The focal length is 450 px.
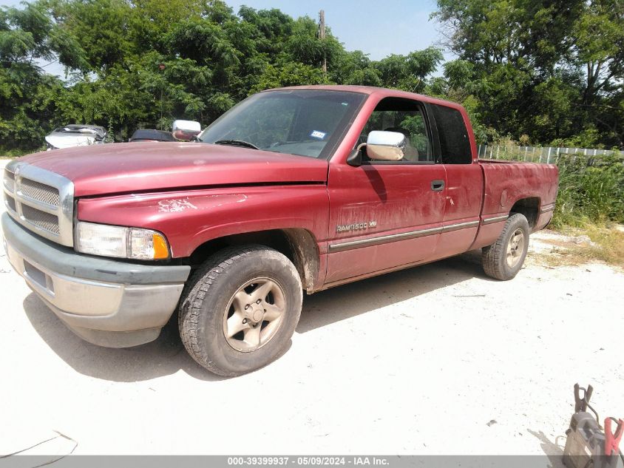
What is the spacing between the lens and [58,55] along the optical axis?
951 inches

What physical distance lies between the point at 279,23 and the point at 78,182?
23.1 m

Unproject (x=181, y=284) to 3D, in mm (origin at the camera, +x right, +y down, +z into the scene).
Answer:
(-692, 267, 2365)

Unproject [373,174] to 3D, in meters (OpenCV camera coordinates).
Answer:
(0.44, -0.43, 3.20)

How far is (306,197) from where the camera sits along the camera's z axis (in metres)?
2.82

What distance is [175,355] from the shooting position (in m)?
2.94

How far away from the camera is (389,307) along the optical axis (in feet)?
13.2

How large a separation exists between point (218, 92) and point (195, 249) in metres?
16.7

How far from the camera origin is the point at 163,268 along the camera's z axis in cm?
229

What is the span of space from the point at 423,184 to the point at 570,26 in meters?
21.8

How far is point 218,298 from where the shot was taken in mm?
2482

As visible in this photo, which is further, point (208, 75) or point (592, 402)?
point (208, 75)

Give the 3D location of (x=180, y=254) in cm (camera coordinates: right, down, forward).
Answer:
(-68, 11, 233)

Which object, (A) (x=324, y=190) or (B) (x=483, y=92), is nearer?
(A) (x=324, y=190)

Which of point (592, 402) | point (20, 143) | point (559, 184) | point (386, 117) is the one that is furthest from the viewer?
point (20, 143)

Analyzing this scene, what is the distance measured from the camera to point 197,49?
1886 cm

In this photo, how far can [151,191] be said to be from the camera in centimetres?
226

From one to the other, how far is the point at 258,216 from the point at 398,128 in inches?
83.0

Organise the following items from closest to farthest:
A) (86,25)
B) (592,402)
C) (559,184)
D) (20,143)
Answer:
(592,402) → (559,184) → (20,143) → (86,25)

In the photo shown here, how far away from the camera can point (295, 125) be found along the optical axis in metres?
3.37

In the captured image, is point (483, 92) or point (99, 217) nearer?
point (99, 217)

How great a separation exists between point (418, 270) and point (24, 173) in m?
4.03

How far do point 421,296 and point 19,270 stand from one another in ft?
10.9
